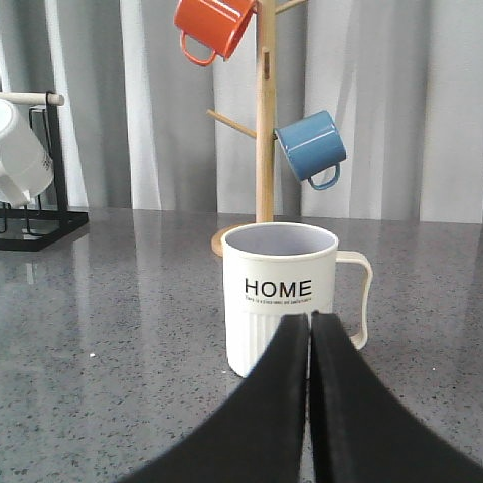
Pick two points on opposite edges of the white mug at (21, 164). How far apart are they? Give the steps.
Physical span ≈ 9.9 cm
Edges: (21, 116), (21, 205)
Span in the image = 205 - 116 = 89 px
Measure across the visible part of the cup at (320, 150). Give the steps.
Physical span ≈ 6.8 cm
Edges: (289, 163), (342, 142)
Span in the image = √((342 - 289)² + (163 - 142)²) = 57 px
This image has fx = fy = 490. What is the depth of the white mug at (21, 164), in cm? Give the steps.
Depth = focal length · physical span / span in the image = 490 · 9.9 / 89 = 54.5 cm
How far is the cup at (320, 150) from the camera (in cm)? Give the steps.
Depth = focal length · physical span / span in the image = 490 · 6.8 / 57 = 58.5 cm
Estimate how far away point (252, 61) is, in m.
0.733
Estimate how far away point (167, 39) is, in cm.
73.2
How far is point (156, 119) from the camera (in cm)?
74.5
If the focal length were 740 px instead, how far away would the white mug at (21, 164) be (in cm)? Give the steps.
Depth = focal length · physical span / span in the image = 740 · 9.9 / 89 = 82.3 cm
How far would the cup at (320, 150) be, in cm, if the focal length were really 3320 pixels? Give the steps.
Depth = focal length · physical span / span in the image = 3320 · 6.8 / 57 = 396.1 cm
